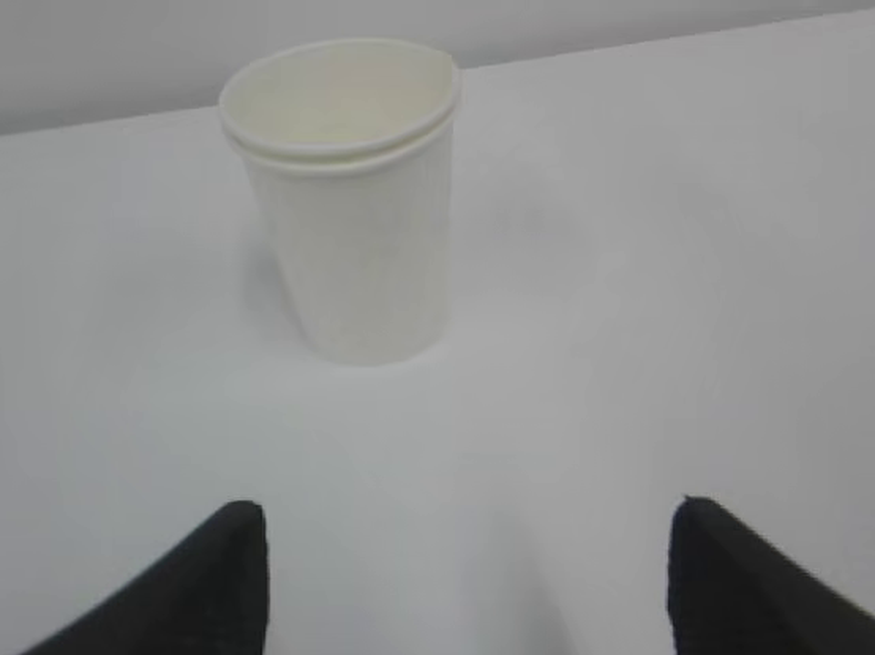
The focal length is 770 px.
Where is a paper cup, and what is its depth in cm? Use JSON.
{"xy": [348, 196], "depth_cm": 21.1}
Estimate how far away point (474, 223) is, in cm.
31.8
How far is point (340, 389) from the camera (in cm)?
25.1
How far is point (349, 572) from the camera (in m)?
0.201
